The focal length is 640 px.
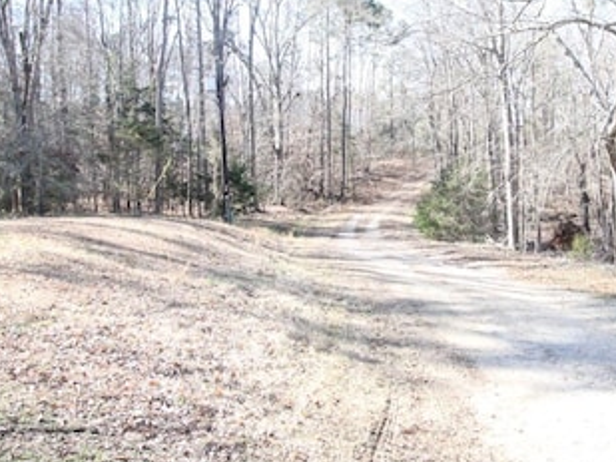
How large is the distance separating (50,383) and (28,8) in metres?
21.2

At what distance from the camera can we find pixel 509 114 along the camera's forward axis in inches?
665

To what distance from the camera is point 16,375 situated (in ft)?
16.2

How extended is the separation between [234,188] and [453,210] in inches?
409

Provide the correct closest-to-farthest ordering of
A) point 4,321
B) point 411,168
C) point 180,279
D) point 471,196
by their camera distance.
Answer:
point 4,321
point 180,279
point 471,196
point 411,168

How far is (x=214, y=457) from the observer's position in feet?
14.2

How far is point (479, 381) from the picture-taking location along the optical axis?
6.11 metres

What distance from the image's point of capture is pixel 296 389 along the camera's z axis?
582 centimetres

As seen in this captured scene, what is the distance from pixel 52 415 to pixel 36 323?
6.04 ft

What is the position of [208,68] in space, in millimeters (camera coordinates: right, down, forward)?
(-5277, -8932, 35928)

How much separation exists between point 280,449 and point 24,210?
1759cm

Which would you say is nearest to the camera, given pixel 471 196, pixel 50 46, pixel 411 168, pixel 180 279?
pixel 180 279

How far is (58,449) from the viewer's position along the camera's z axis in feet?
13.1

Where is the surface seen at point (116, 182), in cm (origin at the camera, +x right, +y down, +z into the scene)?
(-740, -199, 2680)

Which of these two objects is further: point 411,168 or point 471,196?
point 411,168

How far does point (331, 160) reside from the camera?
45233mm

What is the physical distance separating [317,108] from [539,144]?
32142mm

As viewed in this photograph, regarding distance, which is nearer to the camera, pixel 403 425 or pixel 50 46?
pixel 403 425

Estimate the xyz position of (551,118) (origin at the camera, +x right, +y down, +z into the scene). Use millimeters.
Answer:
(7519, -3481, 18846)

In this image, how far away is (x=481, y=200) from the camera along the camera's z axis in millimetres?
23185

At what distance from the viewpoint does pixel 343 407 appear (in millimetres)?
5502

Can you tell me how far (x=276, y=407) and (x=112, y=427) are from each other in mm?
1335

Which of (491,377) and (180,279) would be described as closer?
(491,377)
